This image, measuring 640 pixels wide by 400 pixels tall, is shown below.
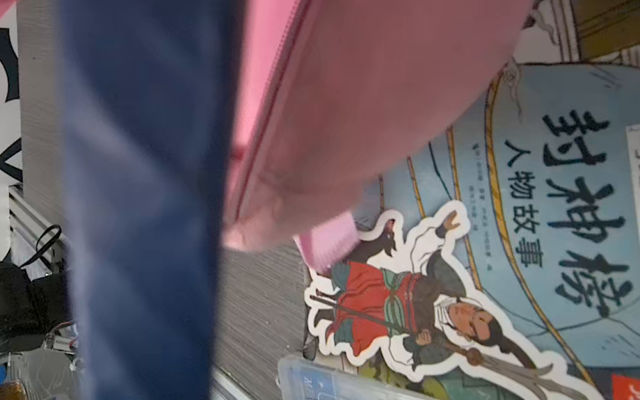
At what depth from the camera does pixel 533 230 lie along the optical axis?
25.1 cm

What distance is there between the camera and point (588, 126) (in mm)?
233

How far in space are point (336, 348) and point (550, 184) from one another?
156 millimetres

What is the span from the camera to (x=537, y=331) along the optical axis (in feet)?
0.846

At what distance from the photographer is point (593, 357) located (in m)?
0.247

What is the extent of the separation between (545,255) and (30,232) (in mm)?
714

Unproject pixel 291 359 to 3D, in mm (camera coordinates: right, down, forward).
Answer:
(-24, 106, 355)

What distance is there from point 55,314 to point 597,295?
48.5cm

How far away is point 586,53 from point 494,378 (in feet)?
0.475

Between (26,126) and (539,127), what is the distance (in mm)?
714

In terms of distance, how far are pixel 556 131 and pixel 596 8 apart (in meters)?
0.046

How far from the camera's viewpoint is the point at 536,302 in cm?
25.6

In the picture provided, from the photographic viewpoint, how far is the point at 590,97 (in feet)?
0.757

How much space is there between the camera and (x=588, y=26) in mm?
226

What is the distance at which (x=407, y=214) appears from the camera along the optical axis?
11.27 inches

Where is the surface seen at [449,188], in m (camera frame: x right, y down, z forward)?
(0.060, -0.007, 0.269)

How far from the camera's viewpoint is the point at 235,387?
0.404 m

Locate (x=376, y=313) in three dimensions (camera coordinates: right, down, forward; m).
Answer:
(0.028, 0.062, 0.307)
